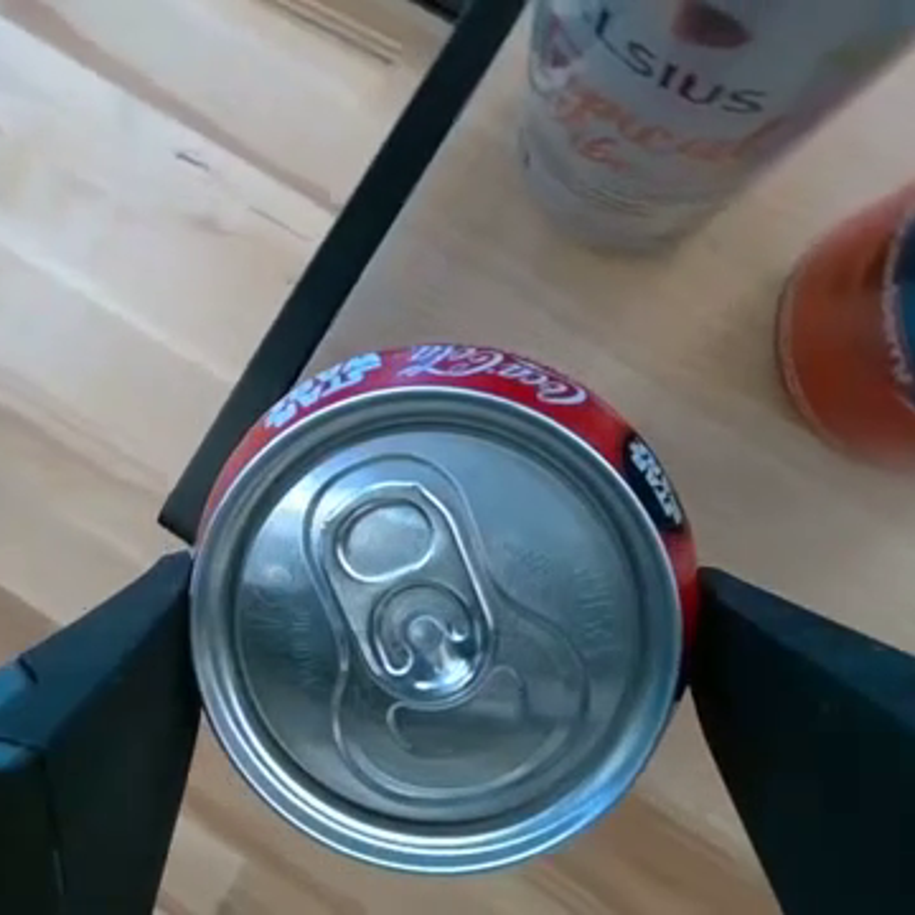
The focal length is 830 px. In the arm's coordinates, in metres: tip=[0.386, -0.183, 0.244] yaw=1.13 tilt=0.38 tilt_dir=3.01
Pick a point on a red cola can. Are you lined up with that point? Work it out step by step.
Red cola can: pixel (448, 585)
Where the gripper would land: (465, 601)
Error right in the image ≈ -0.001 m
Error up in the image ≈ 0.004 m
Image right, in the arm's axes = (cos(yaw), sin(yaw)) = (cos(1.13), sin(1.13)) = (0.427, 0.904)
Image up, in the arm's axes = (-sin(yaw), cos(yaw)) = (-0.904, 0.427)
Move = error right × image right + error up × image up = -0.001 × (0.427, 0.904) + 0.004 × (-0.904, 0.427) = (-0.004, 0.001) m
New position = tip + move = (0.386, -0.183) + (-0.004, 0.001) = (0.382, -0.182) m
Distance to move = √((-0.004)² + 0.001²) = 0.004 m
Lined up (within 0.02 m)? 0.004 < 0.02, so yes
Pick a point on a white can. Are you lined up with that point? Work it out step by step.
White can: pixel (684, 87)
Where the gripper would land: (465, 601)
Error right in the image ≈ 0.030 m
Error up in the image ≈ 0.070 m
Image right, in the arm's axes = (cos(yaw), sin(yaw)) = (cos(1.13), sin(1.13)) = (0.427, 0.904)
Image up, in the arm's axes = (-sin(yaw), cos(yaw)) = (-0.904, 0.427)
Move = error right × image right + error up × image up = 0.030 × (0.427, 0.904) + 0.070 × (-0.904, 0.427) = (-0.050, 0.057) m
New position = tip + move = (0.386, -0.183) + (-0.050, 0.057) = (0.336, -0.126) m
Distance to move = √((-0.050)² + 0.057²) = 0.076 m
Lined up (within 0.02 m)? 0.076 ≥ 0.02, so no
